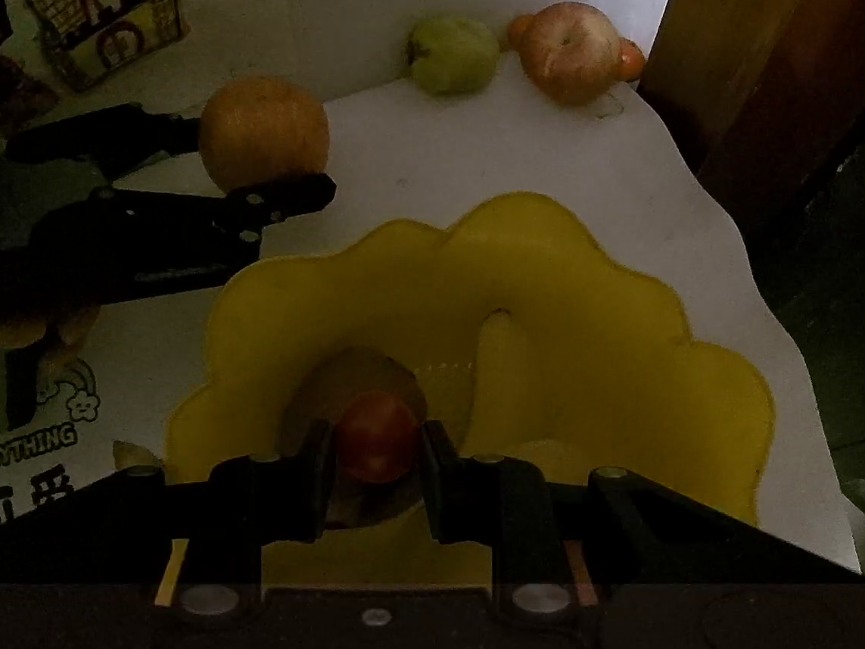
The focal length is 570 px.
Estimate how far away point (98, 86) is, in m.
0.284
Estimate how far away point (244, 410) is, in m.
0.207
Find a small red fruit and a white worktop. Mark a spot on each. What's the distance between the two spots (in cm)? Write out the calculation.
Small red fruit: at (376, 435), depth ≈ 13.6 cm
White worktop: at (522, 157), depth ≈ 33.5 cm
Offset across the image ≈ 15.1 cm
Depth offset = 33.5 - 13.6 = 19.9 cm
Straight-line distance = sqrt(offset across the image^2 + depth offset^2) = sqrt(15.1^2 + 19.9^2) = 25.0 cm
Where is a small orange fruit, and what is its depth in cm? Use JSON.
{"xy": [632, 59], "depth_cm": 33.7}
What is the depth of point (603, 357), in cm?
20.7
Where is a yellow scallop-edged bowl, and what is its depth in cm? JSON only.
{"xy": [636, 324], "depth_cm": 19.6}
